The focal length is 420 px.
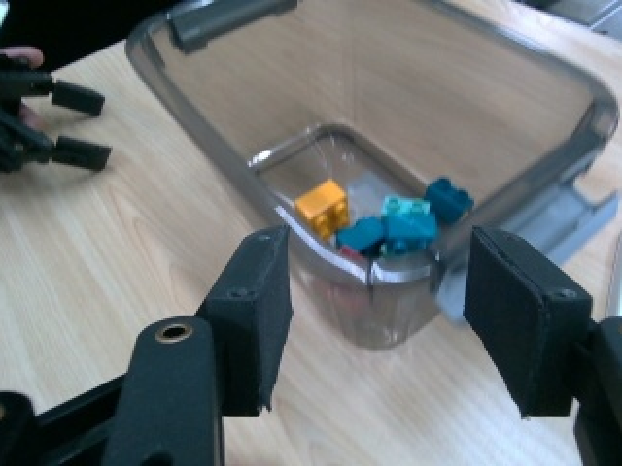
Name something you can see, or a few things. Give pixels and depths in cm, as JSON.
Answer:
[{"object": "orange-yellow brick", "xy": [323, 208], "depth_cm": 28.2}]

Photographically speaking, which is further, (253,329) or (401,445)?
(401,445)

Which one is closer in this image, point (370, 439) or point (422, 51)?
point (370, 439)

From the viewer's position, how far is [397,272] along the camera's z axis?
0.457ft

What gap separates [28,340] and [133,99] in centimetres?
25.2

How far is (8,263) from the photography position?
33.5cm

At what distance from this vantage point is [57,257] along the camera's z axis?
332 mm

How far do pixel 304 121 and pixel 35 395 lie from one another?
10.98 inches

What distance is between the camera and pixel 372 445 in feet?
0.741

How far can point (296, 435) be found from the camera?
0.234 meters

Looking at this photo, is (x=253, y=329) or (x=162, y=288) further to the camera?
(x=162, y=288)

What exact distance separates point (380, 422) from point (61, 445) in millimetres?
199

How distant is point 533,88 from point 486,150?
60mm

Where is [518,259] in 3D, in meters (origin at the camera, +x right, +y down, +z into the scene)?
(0.041, 0.005, 0.079)

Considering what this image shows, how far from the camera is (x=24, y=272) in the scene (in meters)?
0.328

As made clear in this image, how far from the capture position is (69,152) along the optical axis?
0.351 meters

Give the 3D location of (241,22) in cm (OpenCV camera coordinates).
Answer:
(-4.7, -14.6, 29.5)

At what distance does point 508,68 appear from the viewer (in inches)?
8.62
